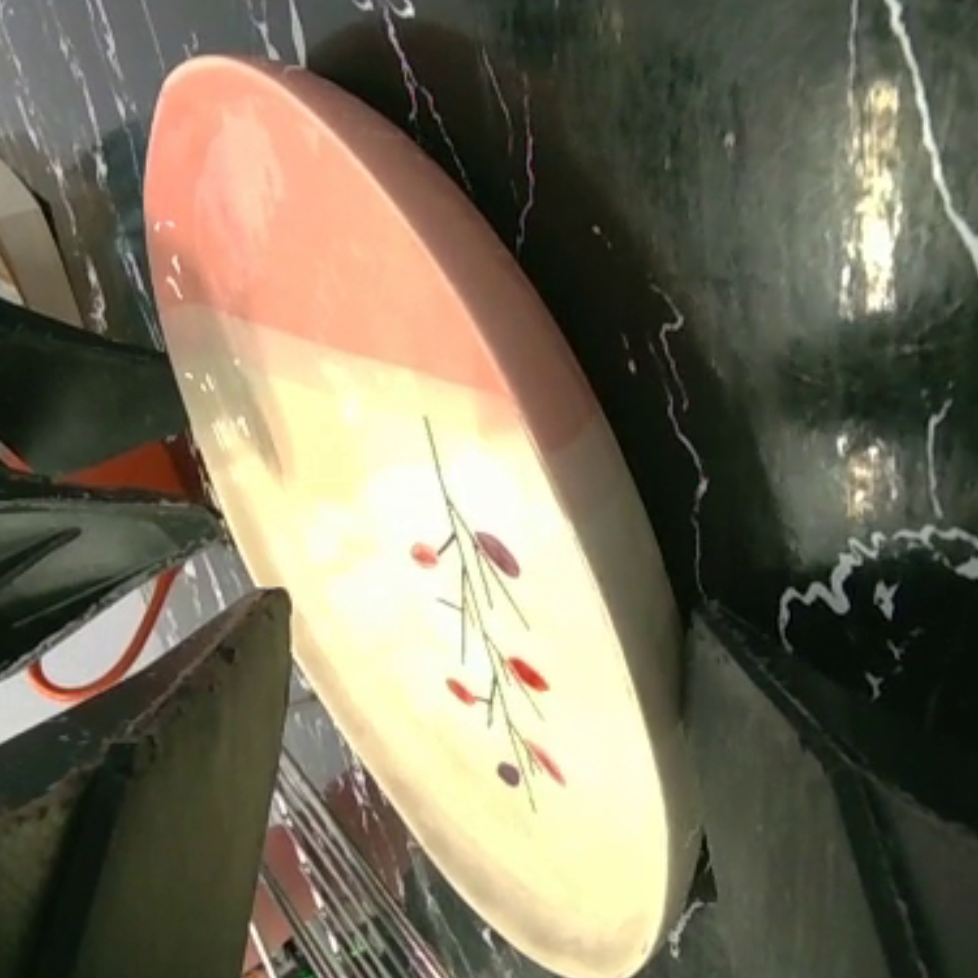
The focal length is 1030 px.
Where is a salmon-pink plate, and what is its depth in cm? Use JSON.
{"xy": [400, 541], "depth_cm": 22.8}
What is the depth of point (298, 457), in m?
0.262
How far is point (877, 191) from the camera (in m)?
0.098
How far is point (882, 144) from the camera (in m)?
0.095
